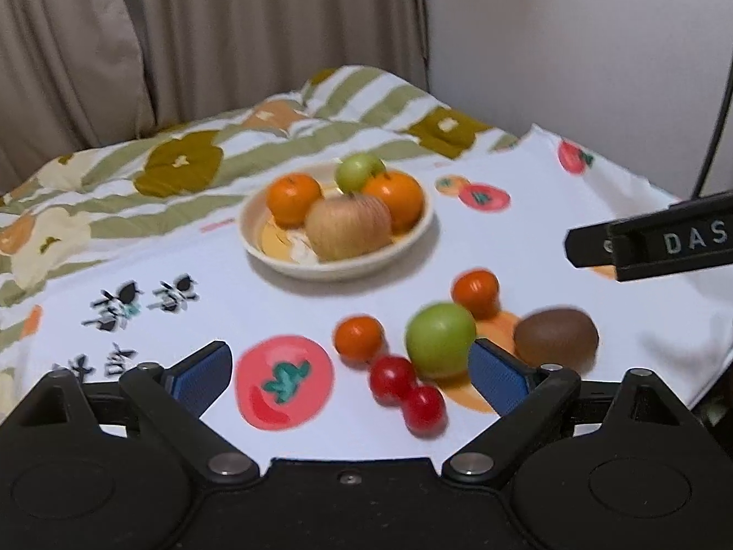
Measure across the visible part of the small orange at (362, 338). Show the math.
Real size ≈ 3.6 cm
Opposite edges: (337, 352), (382, 327)
Apparent size = √((382 − 337)² + (352 − 327)²) = 51 px
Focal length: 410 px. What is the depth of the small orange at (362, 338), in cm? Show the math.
Depth = focal length × real size / apparent size = 410 × 3.6 / 51 = 28.9 cm
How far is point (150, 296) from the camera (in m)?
0.375
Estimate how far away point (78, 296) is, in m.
0.384
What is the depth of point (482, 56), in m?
1.175
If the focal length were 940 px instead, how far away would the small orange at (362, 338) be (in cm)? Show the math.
Depth = focal length × real size / apparent size = 940 × 3.6 / 51 = 66.4 cm
